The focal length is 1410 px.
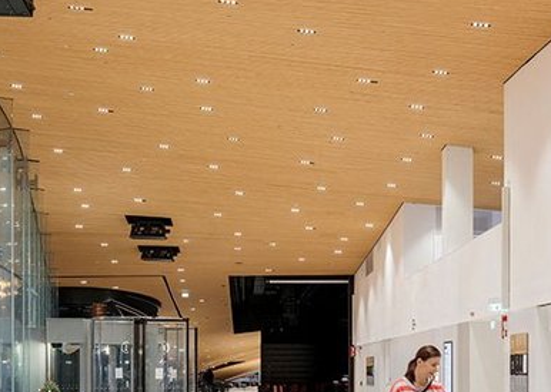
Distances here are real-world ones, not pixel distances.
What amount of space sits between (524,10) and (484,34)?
1.41m

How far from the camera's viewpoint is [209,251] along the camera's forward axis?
51.2m

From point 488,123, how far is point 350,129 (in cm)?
252

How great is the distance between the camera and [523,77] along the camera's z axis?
67.0ft

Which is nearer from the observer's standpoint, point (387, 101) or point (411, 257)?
point (387, 101)

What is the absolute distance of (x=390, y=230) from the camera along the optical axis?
41.4 m

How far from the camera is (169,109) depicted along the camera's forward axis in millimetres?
25371

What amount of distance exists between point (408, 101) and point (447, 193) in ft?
18.0

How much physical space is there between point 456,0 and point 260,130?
10377mm

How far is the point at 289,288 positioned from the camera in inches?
2615

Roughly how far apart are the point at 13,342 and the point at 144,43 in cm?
1209

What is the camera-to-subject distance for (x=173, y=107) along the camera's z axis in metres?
25.2

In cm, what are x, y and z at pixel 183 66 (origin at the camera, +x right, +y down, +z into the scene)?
(-140, -198, 2151)

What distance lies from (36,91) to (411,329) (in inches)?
532

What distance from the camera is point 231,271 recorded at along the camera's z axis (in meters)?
59.1

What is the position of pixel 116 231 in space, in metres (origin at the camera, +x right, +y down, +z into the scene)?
(-5.13, 1.15, 45.40)

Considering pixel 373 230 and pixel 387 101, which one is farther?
pixel 373 230

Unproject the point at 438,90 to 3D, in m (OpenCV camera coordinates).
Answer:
(2.59, -1.68, 22.62)

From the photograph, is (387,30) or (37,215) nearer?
(387,30)

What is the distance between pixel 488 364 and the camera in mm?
25992

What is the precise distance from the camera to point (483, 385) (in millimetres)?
25957

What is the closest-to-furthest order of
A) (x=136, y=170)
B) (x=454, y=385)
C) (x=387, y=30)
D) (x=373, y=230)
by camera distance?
(x=387, y=30)
(x=454, y=385)
(x=136, y=170)
(x=373, y=230)

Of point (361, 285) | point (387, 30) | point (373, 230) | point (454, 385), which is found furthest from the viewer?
point (361, 285)
